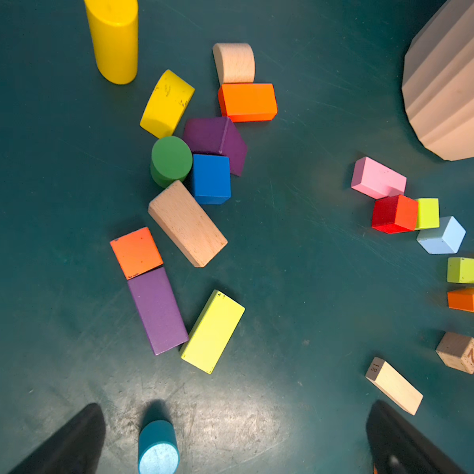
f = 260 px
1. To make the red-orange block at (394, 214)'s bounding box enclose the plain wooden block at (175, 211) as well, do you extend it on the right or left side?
left
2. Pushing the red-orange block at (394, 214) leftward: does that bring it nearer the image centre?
yes
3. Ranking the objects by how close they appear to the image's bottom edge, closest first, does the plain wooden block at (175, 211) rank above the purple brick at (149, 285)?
no
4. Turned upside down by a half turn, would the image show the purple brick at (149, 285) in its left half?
no
